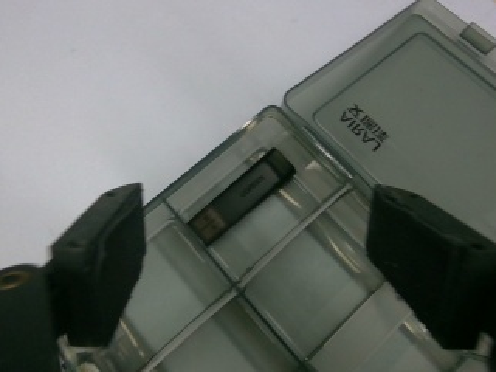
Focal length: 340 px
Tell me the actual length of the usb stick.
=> 5.9 centimetres
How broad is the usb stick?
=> 1.7 centimetres
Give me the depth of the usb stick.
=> 17.3 centimetres
